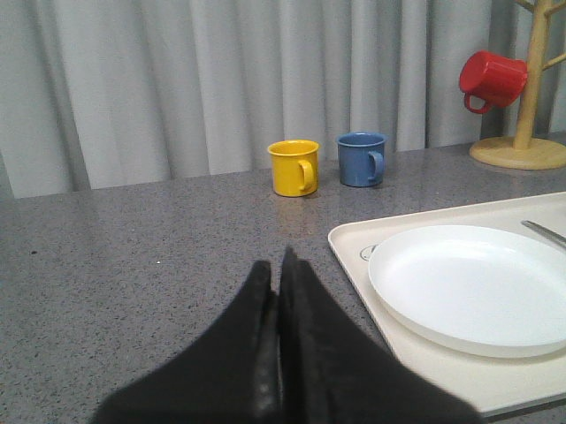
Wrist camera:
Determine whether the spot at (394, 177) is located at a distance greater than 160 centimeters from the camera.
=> No
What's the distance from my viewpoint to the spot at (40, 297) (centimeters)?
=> Roughly 44.8 centimeters.
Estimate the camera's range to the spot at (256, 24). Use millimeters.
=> The depth is 713 millimeters.
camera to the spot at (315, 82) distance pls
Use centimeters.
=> It's roughly 75.2 centimeters from the lens.
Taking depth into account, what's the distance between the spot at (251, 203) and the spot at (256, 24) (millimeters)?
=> It comes to 302 millimeters.
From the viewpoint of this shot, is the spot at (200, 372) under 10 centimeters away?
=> Yes
